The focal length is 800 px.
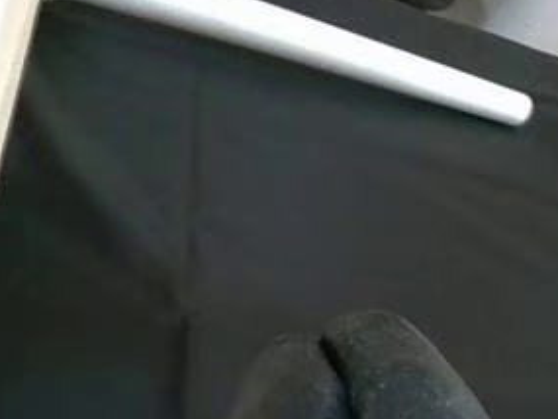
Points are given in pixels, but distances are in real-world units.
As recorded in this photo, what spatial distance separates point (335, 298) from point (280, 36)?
236 mm

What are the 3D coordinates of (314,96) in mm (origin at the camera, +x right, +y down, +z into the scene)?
(23, -72, 525)

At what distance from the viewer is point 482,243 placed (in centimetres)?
45.1

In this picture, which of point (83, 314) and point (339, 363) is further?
point (83, 314)

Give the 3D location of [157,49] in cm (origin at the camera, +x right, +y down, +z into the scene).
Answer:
(-7.3, -9.6, 49.3)

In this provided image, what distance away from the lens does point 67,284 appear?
0.301 m

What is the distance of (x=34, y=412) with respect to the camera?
24.7 cm

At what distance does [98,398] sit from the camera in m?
0.261

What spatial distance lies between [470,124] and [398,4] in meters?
0.245

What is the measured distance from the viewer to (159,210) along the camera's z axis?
360mm

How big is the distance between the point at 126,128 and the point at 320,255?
0.392 feet

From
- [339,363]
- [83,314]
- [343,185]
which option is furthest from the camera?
[343,185]

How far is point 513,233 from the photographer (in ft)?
1.560

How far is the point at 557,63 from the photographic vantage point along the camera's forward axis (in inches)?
32.86

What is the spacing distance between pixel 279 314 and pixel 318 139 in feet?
0.563

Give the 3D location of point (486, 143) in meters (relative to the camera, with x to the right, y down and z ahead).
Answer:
(0.149, -0.046, 0.575)

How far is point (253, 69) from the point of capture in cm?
52.6

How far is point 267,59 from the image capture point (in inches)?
21.50

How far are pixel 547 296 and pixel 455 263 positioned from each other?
55 mm

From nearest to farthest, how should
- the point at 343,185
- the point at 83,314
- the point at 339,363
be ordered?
1. the point at 339,363
2. the point at 83,314
3. the point at 343,185

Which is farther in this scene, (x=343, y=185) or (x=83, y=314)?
(x=343, y=185)
